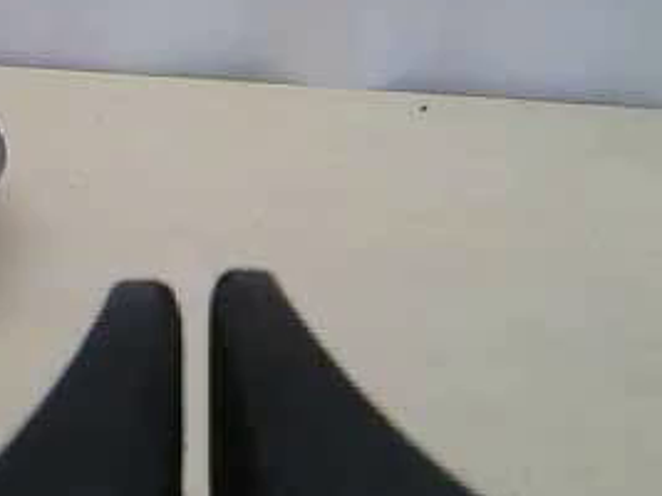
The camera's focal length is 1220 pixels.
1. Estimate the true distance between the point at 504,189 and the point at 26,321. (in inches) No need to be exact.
10 inches
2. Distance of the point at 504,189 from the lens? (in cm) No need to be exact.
64 centimeters
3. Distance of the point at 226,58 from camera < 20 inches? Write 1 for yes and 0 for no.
0
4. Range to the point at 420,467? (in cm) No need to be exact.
8 centimeters
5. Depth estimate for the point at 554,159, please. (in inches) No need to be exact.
27 inches
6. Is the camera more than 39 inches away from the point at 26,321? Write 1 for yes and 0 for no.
0
